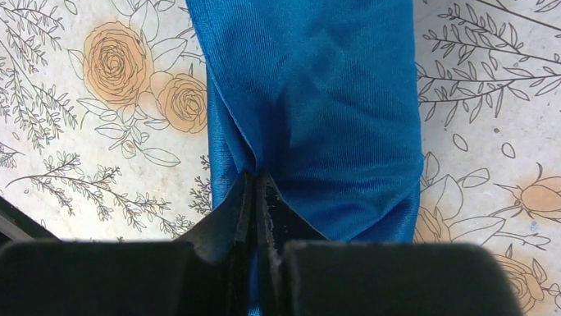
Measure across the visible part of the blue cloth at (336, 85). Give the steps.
Actual size ≈ 8.0 cm
Opposite edges: (209, 93), (415, 81)
Size in pixels = √((415 − 209)² + (93 − 81)²) = 206 px
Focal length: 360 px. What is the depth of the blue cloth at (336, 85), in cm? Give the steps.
Distance from the camera = focal length × actual size ÷ size in pixels = 360 × 8.0 ÷ 206 = 14.0 cm
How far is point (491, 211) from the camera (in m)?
0.130
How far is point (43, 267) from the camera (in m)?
0.032
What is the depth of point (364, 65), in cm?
13.0
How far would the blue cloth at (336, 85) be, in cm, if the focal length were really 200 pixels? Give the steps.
Distance from the camera = focal length × actual size ÷ size in pixels = 200 × 8.0 ÷ 206 = 7.8 cm
